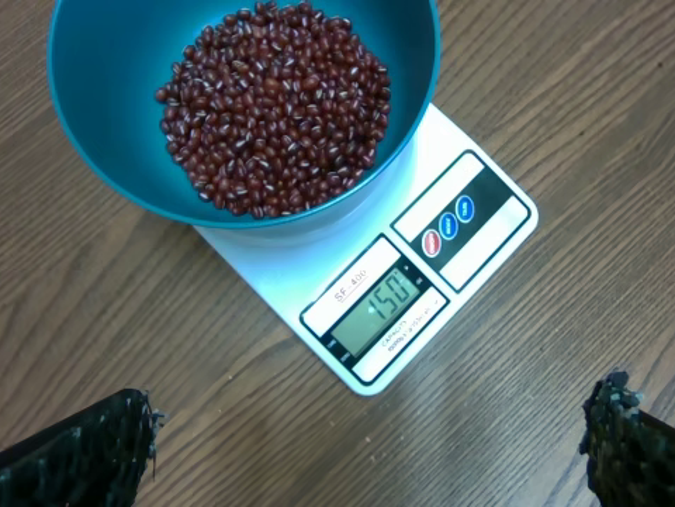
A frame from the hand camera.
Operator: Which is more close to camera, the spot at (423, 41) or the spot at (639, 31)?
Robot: spot at (423, 41)
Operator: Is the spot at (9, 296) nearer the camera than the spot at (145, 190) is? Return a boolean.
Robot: false
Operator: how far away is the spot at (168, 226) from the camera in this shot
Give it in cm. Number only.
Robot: 29.3
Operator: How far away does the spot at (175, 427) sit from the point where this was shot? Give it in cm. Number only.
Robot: 27.0
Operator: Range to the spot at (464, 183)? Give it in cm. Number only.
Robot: 26.4
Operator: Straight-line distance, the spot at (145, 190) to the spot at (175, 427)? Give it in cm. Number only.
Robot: 14.2
